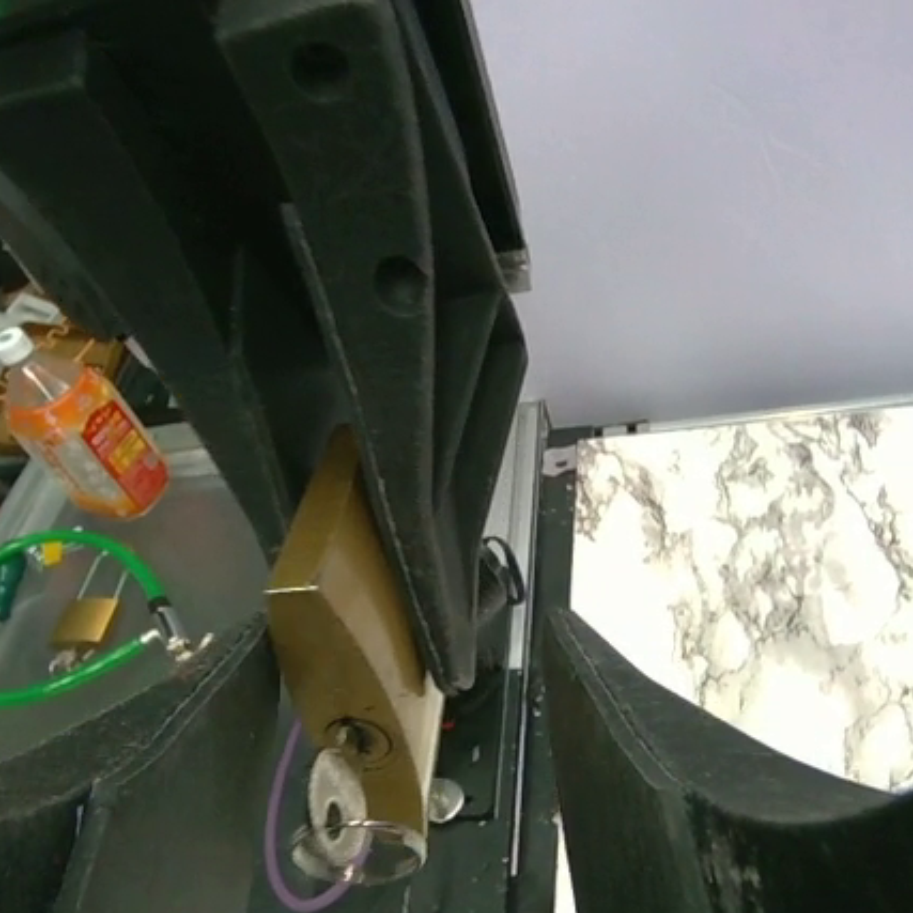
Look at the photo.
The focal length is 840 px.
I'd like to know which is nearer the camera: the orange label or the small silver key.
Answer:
small silver key
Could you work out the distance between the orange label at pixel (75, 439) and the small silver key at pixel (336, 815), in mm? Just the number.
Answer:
675
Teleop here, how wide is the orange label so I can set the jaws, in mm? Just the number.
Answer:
84
